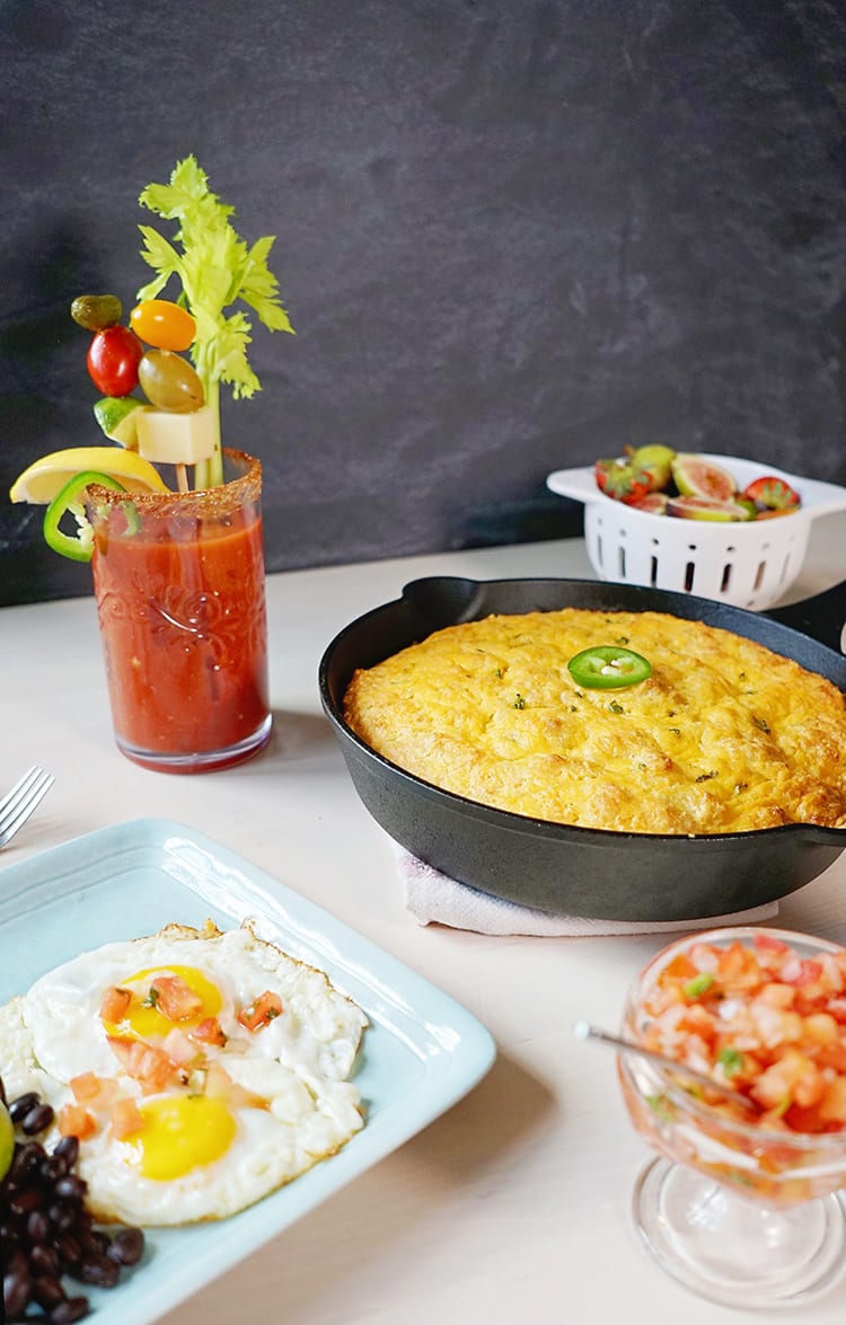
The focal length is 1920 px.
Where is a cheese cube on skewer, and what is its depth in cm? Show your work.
Location: (176, 436)
Opposite edges: (138, 436), (216, 434)
Apparent size = √((216 − 138)² + (436 − 434)²) = 78 px
Real size ≈ 3.8 cm
Depth = focal length × real size / apparent size = 1920 × 3.8 / 78 = 93.5 cm
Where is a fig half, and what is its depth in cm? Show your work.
Location: (707, 509)
Opposite edges: (667, 505), (750, 514)
Apparent size = √((750 − 667)² + (514 − 505)²) = 83 px
Real size ≈ 5.2 cm
Depth = focal length × real size / apparent size = 1920 × 5.2 / 83 = 120.3 cm
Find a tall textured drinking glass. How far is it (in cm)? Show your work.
Location: (184, 620)
Opposite edges: (179, 493), (190, 771)
Apparent size = √((190 − 179)² + (771 − 493)²) = 278 px
Real size ≈ 14.4 cm
Depth = focal length × real size / apparent size = 1920 × 14.4 / 278 = 99.5 cm
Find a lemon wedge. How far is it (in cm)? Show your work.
Location: (82, 460)
Opposite edges: (16, 478), (157, 469)
Apparent size = √((157 − 16)² + (478 − 469)²) = 141 px
Real size ≈ 7.0 cm
Depth = focal length × real size / apparent size = 1920 × 7.0 / 141 = 95.3 cm
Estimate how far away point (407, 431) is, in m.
1.290
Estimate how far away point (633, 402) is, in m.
1.356
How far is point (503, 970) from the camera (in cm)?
87.4
